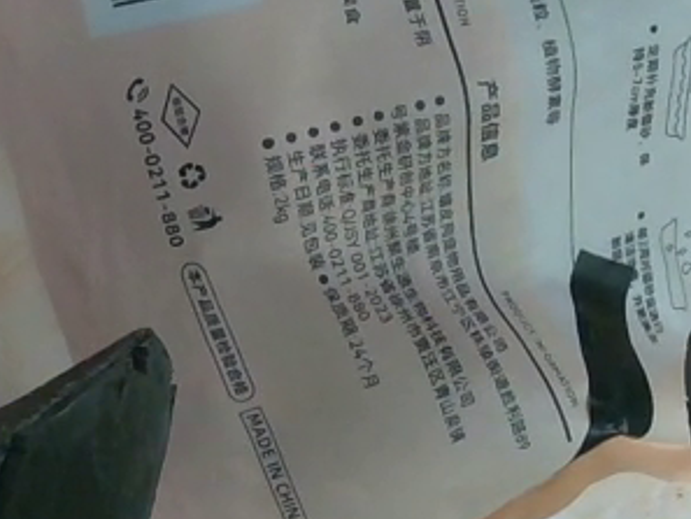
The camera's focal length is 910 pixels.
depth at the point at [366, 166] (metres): 0.176
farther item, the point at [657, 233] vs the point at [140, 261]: point at [657, 233]
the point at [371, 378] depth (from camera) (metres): 0.181
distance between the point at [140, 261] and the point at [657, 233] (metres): 0.120
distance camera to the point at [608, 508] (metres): 0.274
